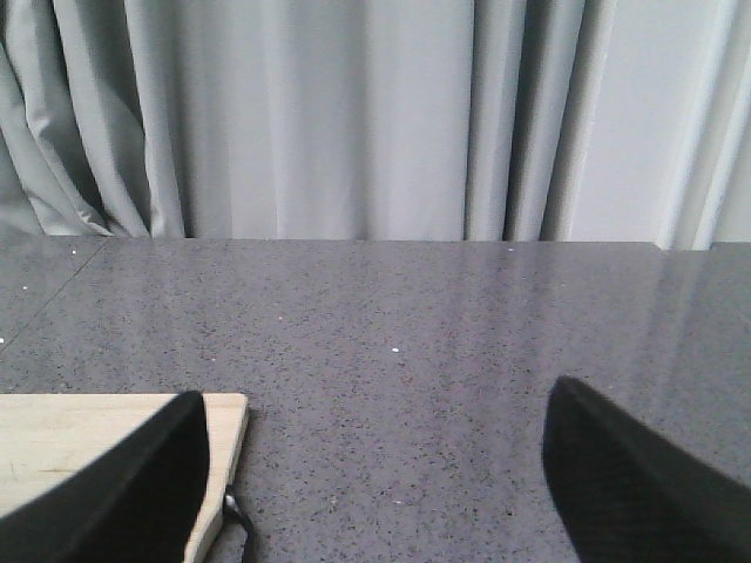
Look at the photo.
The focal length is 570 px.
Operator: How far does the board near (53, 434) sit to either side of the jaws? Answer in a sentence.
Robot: The lateral move that lines the hand up with the board near (53, 434) is 8.1 inches left.
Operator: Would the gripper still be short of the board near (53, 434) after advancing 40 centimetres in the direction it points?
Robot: No.
